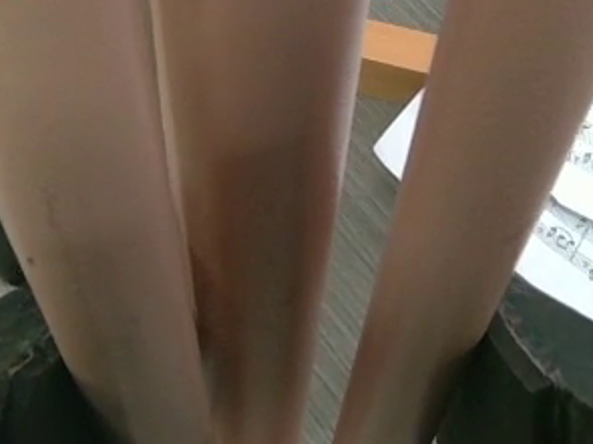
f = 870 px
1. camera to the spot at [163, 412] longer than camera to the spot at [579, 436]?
yes
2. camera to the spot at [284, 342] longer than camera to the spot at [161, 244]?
yes
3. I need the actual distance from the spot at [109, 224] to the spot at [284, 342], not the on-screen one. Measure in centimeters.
5 centimeters
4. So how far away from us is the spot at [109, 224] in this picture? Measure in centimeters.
7 centimeters
